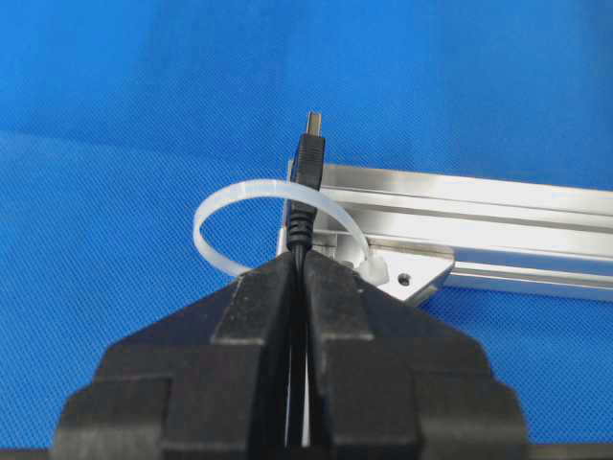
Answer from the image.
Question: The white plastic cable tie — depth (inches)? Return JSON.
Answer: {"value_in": 7.2}

